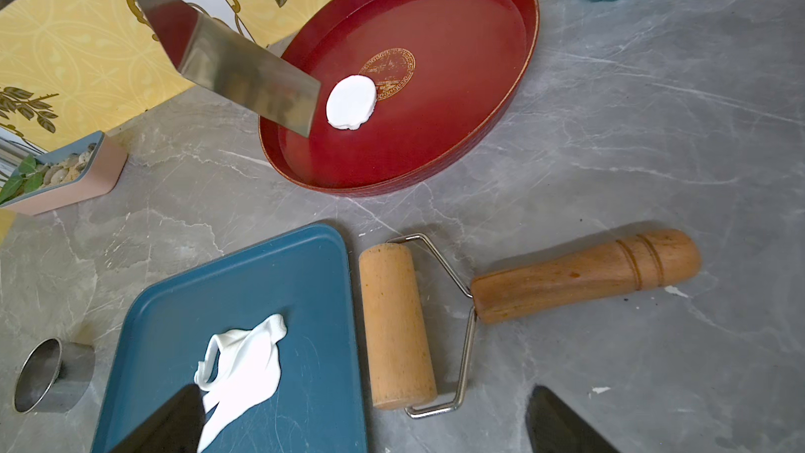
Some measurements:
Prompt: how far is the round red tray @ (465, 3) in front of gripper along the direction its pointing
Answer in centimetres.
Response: Roughly 35.8 centimetres

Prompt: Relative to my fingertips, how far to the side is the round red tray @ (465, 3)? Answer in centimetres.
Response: Right 11.2 centimetres

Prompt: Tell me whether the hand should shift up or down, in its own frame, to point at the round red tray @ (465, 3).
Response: Up

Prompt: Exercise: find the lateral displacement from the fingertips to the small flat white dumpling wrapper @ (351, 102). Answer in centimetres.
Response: Left 1.1 centimetres

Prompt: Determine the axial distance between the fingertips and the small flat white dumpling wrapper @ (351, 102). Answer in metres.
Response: Roughly 0.312 metres

